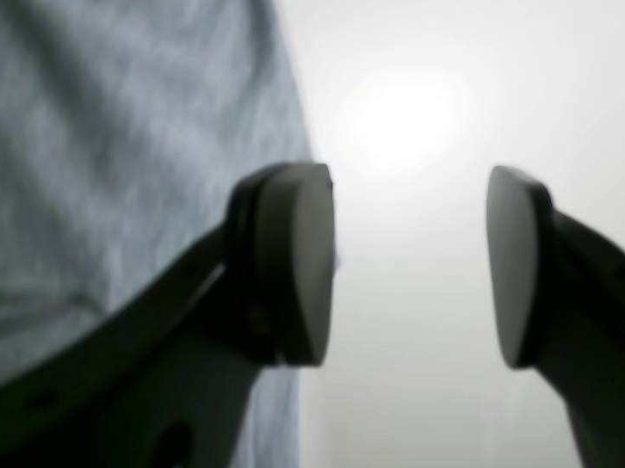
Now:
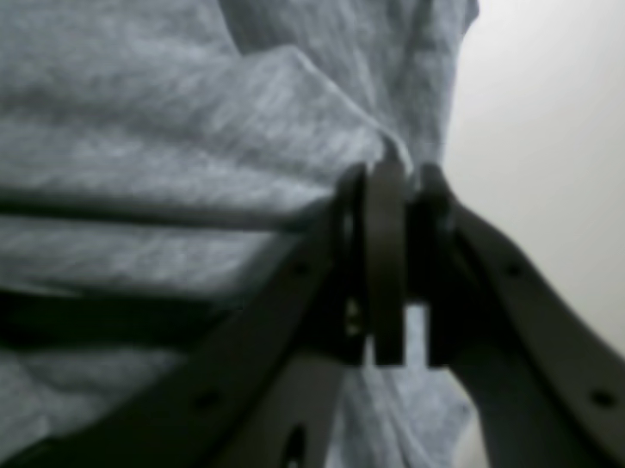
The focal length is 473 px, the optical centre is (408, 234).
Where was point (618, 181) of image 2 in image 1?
[483, 362]
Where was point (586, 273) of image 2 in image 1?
[461, 425]
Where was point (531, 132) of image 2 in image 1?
[434, 328]
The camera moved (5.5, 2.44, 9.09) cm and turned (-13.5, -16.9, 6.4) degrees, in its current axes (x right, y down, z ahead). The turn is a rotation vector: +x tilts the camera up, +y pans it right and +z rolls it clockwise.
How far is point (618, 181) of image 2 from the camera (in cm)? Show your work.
In image 1: (483, 362)
Lens distortion: small
Corrected for the turn = (483, 362) rotated by (13.5, 16.9, -6.4) degrees = (642, 236)
Disparity in y = 236 - 181 = 55 px
Pixels from centre = 236 - 234 = 2 px
Depth = (focal length * move down - pixels from centre * move ahead) / disparity = (473 * 2.44 - 2 * 9.09) / 55 = (1154.12 - 18.18) / 55 = 1135.94 / 55 = 20.7 cm
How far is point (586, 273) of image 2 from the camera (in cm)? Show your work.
In image 1: (461, 425)
Lens distortion: small
Corrected for the turn = (461, 425) rotated by (13.5, 16.9, -6.4) degrees = (619, 300)
Disparity in x = 619 - 586 = 33 px
Pixels from centre = 619 - 408 = 211 px
Depth = (focal length * move right - pixels from centre * move ahead) / disparity = (473 * 5.5 - 211 * 9.09) / 33 = (2601.5 - 1917.99) / 33 = 683.51 / 33 = 20.7 cm
